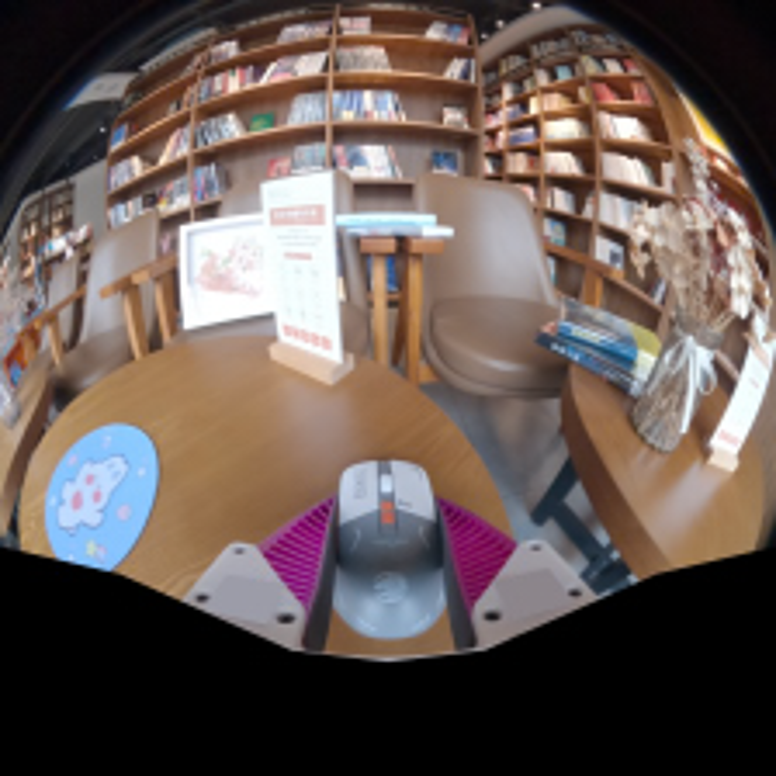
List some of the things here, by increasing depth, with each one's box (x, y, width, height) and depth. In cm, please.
white menu sign: [263, 170, 80, 194]; 24.6 cm
stacked book: [537, 298, 125, 97]; 34.7 cm
white framed picture: [180, 215, 94, 114]; 65.6 cm
brown leather chair: [173, 170, 198, 187]; 73.8 cm
brown leather chair: [416, 173, 152, 225]; 86.3 cm
stacked book: [333, 146, 69, 34]; 131.7 cm
stacked book: [544, 152, 41, 25]; 160.6 cm

